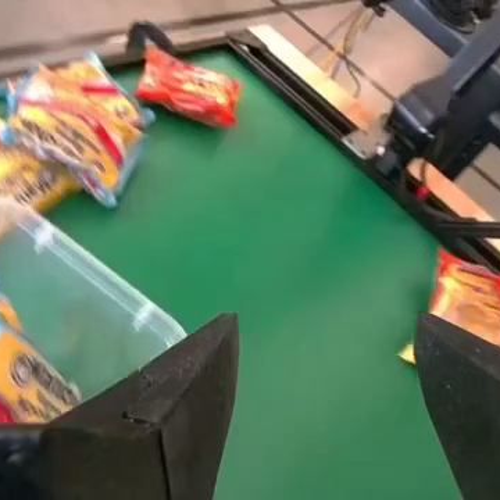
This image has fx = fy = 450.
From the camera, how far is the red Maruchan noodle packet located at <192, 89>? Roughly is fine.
Roughly 64 cm
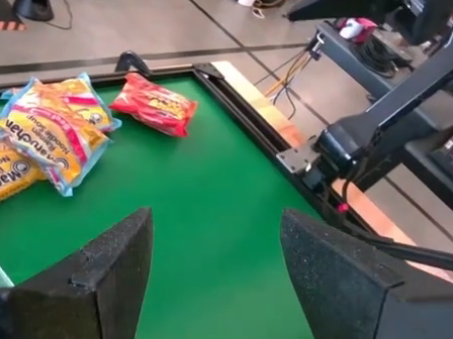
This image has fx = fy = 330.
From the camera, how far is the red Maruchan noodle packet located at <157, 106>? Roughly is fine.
Roughly 58 cm
